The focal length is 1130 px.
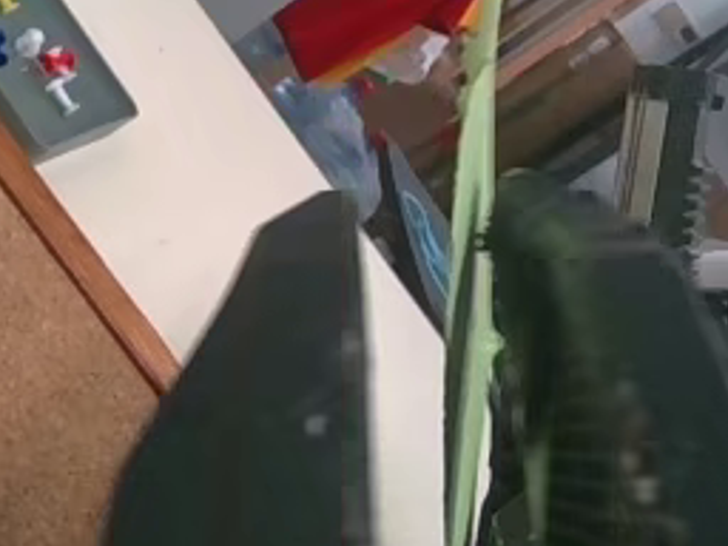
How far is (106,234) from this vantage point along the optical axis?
36.8 cm

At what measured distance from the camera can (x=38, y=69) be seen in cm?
37.7

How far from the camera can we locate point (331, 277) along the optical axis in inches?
3.24

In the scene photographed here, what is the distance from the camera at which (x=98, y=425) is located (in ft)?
0.896

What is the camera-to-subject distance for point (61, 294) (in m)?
0.290

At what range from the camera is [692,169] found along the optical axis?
16.0cm

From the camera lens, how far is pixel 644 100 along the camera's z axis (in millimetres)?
159

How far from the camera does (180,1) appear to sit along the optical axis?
0.620 m

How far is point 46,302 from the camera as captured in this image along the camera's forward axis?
0.283 meters

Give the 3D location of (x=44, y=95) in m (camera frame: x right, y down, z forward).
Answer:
(-0.107, -0.059, 0.371)
